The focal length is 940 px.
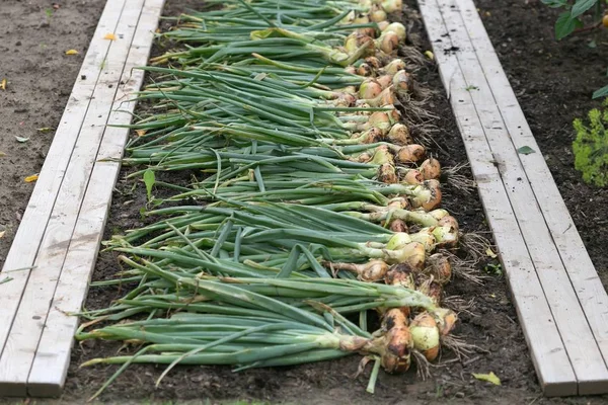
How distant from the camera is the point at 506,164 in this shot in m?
3.88

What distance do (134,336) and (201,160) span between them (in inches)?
40.5

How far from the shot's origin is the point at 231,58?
14.1 feet

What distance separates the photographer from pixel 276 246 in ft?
10.3

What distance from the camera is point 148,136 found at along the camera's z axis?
397 centimetres

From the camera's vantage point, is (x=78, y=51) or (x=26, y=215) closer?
(x=26, y=215)

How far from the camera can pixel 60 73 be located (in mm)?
4551

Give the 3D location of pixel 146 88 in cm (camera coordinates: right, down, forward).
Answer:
(-72, -52, 430)

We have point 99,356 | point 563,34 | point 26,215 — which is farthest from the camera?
point 563,34

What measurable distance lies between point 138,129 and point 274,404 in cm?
166

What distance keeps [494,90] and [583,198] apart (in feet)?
2.95

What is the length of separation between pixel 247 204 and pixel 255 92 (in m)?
0.80

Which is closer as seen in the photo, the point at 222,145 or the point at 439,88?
the point at 222,145

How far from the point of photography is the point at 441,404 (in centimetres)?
273

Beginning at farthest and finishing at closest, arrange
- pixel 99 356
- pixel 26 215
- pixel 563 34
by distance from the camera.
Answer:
1. pixel 563 34
2. pixel 26 215
3. pixel 99 356

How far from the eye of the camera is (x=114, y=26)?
4953mm

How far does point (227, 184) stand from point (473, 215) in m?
0.96

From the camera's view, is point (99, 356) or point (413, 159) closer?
point (99, 356)

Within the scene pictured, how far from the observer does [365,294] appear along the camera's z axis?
2.88 meters

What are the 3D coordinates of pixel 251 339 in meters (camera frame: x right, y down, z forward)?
(-0.15, 0.40, 2.76)

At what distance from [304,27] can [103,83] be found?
3.27 feet

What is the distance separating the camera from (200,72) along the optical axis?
161 inches

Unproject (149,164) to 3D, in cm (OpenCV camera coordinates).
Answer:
(-63, -15, 379)
